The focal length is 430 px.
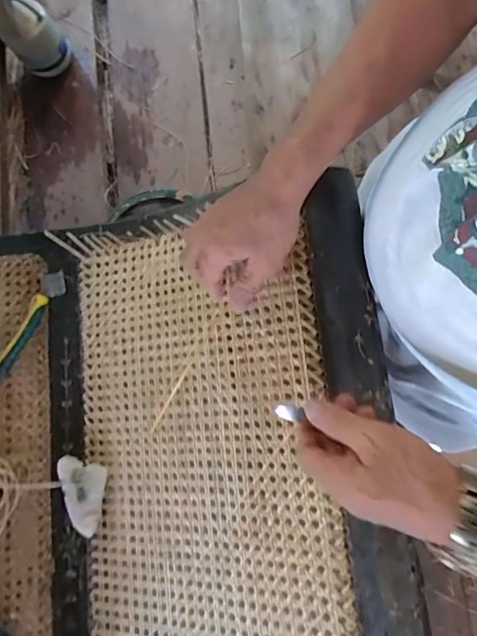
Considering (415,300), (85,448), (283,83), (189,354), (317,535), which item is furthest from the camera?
(283,83)

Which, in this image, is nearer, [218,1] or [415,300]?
[415,300]

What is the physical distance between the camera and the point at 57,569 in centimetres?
55.7

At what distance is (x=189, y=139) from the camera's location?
4.261ft

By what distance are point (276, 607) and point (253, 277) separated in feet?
1.02

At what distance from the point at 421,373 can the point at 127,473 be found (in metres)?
0.35

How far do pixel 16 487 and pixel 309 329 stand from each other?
38.0 cm

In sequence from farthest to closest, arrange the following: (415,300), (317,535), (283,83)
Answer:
(283,83) > (317,535) > (415,300)

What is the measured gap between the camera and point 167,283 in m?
0.53

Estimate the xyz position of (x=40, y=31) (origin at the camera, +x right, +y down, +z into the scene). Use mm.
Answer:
(-579, -832, 1155)

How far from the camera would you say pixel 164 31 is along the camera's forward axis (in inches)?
51.52

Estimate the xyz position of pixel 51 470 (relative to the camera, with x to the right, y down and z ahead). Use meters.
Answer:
(-0.219, 0.173, 0.559)

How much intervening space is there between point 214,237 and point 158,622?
1.350 ft

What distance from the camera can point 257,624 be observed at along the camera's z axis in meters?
0.47

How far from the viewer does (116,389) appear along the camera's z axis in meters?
0.55

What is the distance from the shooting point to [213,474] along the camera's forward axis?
488 millimetres

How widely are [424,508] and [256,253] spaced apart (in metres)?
0.22

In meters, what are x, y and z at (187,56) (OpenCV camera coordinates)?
(-0.170, -0.862, 1.301)

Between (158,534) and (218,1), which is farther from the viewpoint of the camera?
(218,1)

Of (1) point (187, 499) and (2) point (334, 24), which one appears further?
(2) point (334, 24)

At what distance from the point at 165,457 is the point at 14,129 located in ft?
4.00

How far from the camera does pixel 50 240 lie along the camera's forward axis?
1.826 ft

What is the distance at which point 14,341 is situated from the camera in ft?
1.82
